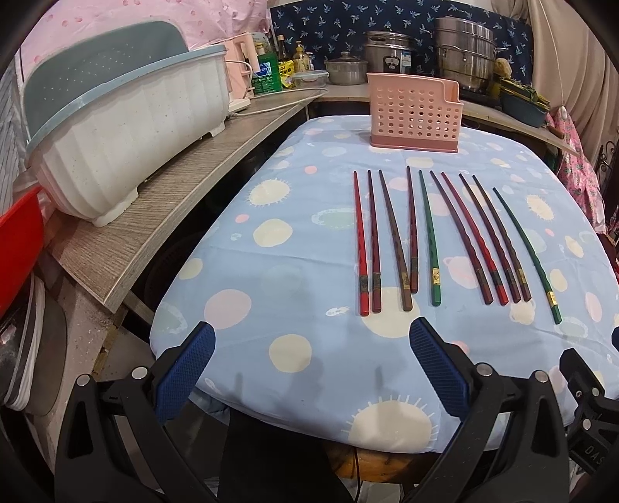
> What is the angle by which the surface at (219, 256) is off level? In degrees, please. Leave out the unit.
0
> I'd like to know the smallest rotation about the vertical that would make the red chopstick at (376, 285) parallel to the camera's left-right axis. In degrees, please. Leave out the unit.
81
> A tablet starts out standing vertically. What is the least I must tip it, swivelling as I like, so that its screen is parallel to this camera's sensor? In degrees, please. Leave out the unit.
47
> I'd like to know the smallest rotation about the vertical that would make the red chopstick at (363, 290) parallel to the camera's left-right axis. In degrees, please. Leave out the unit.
84
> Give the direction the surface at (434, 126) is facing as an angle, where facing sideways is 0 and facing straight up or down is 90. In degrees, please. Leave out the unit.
0
